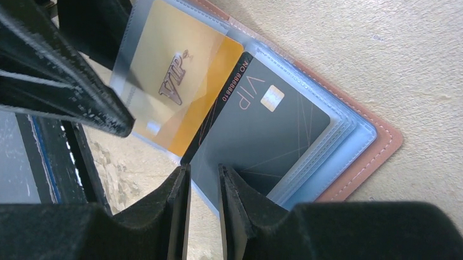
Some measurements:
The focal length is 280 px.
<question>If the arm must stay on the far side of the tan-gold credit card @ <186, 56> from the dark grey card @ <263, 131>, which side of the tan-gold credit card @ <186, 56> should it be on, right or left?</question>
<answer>left</answer>
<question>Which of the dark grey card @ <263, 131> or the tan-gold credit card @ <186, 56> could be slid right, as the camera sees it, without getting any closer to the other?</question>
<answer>the dark grey card</answer>
